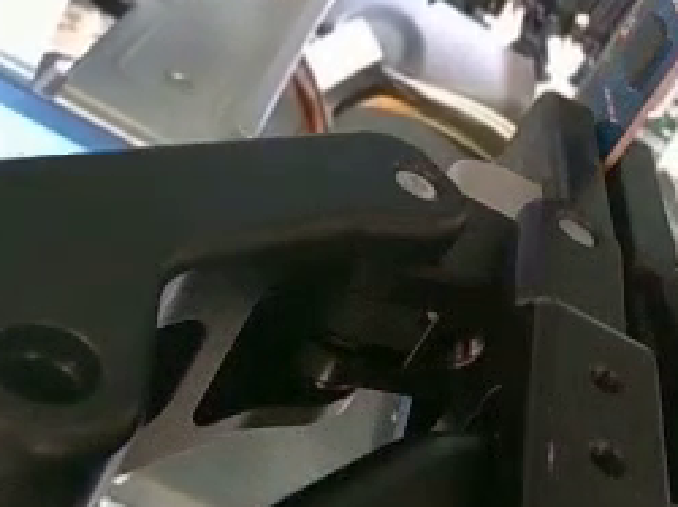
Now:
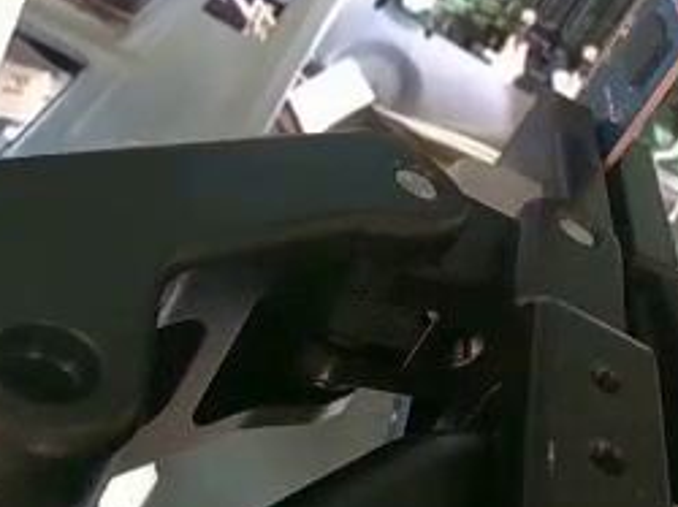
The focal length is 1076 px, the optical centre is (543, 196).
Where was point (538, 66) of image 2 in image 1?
[533, 30]
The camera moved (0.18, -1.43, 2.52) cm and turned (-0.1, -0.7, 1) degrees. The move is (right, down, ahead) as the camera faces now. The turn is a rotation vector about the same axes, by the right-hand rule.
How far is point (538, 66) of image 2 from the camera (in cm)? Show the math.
Same point in image 1: (533, 30)
Lens distortion: small
With the camera's turn undone = (533, 30) rotated by (0.1, 0.7, -1) degrees = (543, 28)
Parallax in y = 28 - 66 = -38 px
Pixels from centre = 28 - 196 = -168 px
Depth = (focal length × move down - pixels from centre × move ahead) / parallax = (1076 × (-1.43) - (-168) × 2.52) / (-38) = (-1538.68 - (-423.36)) / (-38) = -1115.32 / (-38) = 29.4 cm
